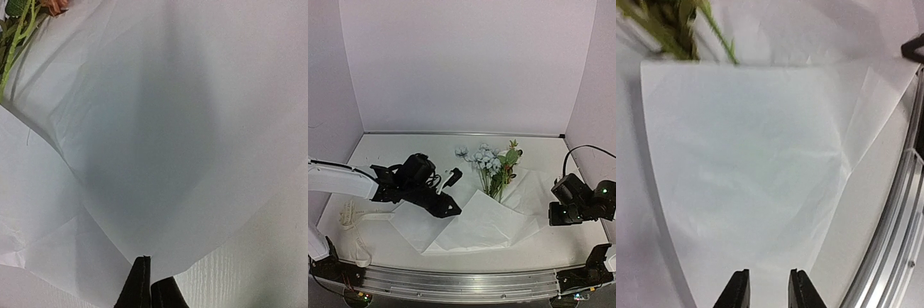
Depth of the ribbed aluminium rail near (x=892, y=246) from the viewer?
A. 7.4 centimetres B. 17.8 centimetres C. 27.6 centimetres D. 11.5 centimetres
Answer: C
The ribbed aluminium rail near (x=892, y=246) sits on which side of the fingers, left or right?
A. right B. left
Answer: A
